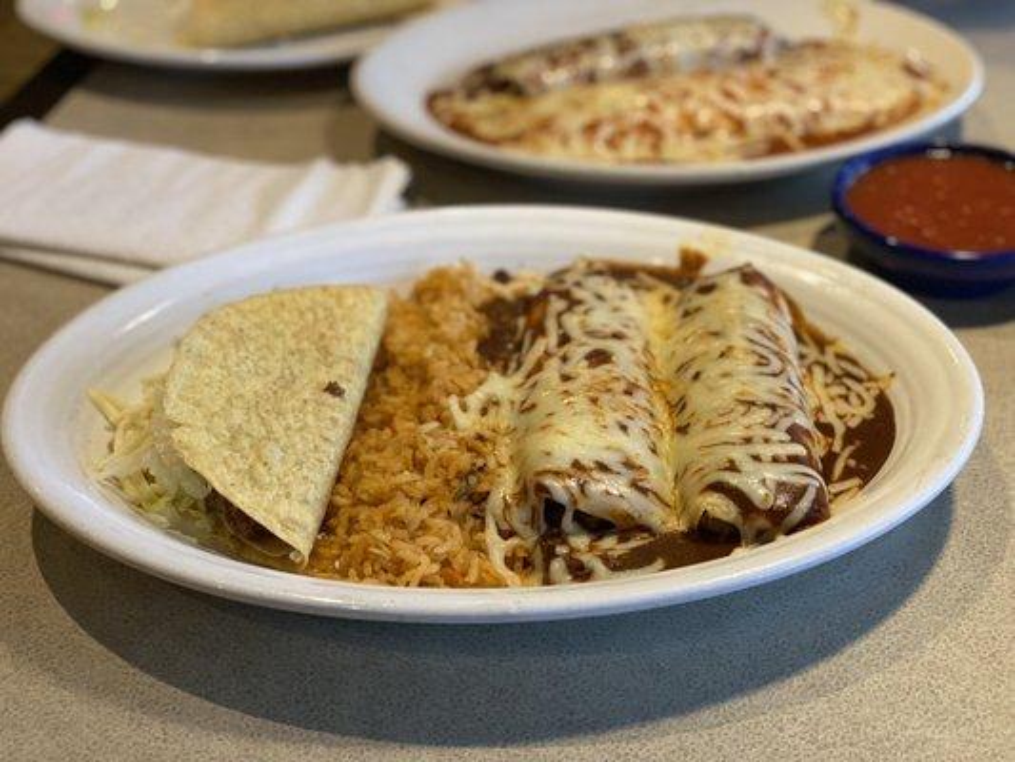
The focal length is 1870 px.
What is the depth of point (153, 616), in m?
0.581
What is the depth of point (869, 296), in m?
0.658
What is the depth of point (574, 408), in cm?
59.4
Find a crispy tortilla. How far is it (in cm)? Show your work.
Location: (275, 401)
Edges: (233, 524), (311, 288)
Span in pixels = √((311 − 233)² + (524 − 288)²) = 249 px
True span ≈ 8.1 cm
Distance = focal length × true span ÷ span in pixels = 1870 × 8.1 ÷ 249 = 60.8 cm
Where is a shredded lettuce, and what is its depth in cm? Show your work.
Location: (153, 463)
Edges: (96, 389), (199, 541)
Span in pixels = √((199 − 96)² + (541 − 389)²) = 184 px
True span ≈ 5.8 cm
Distance = focal length × true span ÷ span in pixels = 1870 × 5.8 ÷ 184 = 58.9 cm
